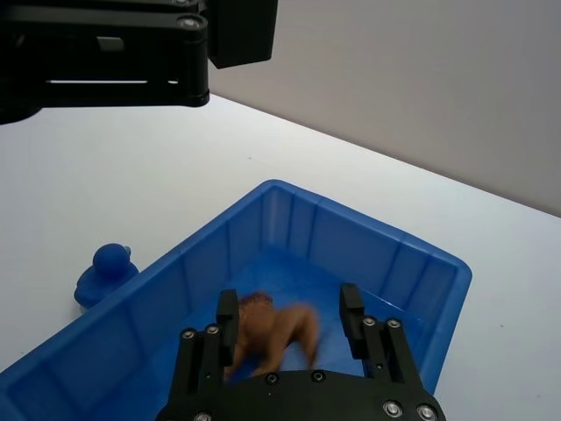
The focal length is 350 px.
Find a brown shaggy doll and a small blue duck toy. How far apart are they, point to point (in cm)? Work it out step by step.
Brown shaggy doll: pixel (273, 331), depth ~ 23.8 cm
Small blue duck toy: pixel (105, 272), depth ~ 27.1 cm
Difference across the image ~ 13.8 cm
Depth difference = 27.1 - 23.8 = 3.3 cm
Straight-line distance = sqrt(difference across the image**2 + depth difference**2) = sqrt(13.8**2 + 3.3**2) = 14.2 cm
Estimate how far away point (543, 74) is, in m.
0.37
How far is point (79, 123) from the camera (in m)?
0.51
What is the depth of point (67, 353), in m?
0.18
